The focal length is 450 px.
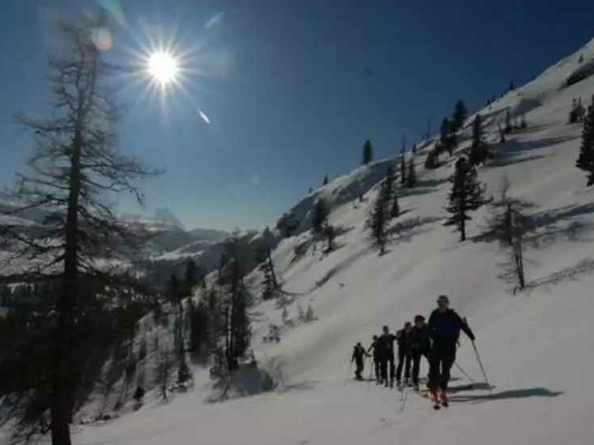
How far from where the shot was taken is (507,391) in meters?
9.80

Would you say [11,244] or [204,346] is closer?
[11,244]

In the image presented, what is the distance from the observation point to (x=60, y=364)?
35.1ft

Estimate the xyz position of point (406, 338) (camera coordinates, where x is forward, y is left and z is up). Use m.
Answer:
(14.40, -3.46, -3.70)

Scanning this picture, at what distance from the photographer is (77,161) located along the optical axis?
11.0 meters

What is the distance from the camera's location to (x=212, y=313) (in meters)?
78.2

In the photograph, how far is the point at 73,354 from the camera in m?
10.9

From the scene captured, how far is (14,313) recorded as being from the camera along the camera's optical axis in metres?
10.6

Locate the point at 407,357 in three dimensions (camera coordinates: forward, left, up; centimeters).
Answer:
(1430, -348, -426)

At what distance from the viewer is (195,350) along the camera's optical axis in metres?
77.1

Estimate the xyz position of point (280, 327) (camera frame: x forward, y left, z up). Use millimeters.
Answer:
(61968, 2189, -14394)

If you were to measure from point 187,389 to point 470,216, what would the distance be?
46843mm

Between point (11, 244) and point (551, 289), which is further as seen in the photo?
point (551, 289)

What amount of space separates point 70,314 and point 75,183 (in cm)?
317

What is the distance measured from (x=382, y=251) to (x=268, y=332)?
22475 millimetres

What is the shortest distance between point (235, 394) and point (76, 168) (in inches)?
1189

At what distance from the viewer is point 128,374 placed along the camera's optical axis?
79373 millimetres

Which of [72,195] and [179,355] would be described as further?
[179,355]

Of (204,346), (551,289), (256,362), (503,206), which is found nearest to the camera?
(551,289)

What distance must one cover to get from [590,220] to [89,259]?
1960 inches

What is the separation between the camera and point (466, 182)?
58.0 m

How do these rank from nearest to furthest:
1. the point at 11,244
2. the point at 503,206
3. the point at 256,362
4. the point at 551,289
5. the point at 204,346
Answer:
the point at 11,244 < the point at 551,289 < the point at 256,362 < the point at 503,206 < the point at 204,346

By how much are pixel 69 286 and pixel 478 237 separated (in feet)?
173
